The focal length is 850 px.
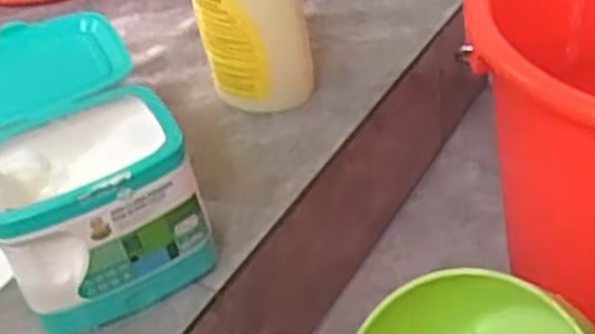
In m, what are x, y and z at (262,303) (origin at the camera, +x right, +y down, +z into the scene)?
(-0.029, 0.121, 0.761)

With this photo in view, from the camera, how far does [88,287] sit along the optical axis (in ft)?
2.104

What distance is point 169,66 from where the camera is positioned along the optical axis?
91.7cm

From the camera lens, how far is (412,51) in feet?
2.937

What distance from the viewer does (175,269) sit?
0.681 meters

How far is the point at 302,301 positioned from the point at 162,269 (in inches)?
7.52

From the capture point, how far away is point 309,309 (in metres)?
0.829

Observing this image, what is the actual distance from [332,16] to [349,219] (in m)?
0.241

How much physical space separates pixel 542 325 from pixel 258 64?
0.375 m

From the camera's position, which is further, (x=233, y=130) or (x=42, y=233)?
(x=233, y=130)

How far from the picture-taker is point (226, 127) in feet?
2.745

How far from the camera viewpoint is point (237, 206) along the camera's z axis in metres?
0.757

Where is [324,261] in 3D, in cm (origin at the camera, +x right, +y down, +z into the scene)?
(2.7, 9.1, 83.0)

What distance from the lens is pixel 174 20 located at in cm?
97.2

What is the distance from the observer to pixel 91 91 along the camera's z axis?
2.255 feet

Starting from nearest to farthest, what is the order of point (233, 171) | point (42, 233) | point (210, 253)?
point (42, 233), point (210, 253), point (233, 171)

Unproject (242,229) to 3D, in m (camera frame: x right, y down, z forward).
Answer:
(-0.045, 0.053, 0.735)

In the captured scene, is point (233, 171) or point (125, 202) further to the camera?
point (233, 171)

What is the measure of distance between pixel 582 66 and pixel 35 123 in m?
0.477

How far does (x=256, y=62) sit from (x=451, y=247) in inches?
11.73

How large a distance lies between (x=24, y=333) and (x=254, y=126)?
10.82 inches

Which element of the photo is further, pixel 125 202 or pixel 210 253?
pixel 210 253

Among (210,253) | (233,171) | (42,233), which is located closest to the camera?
(42,233)
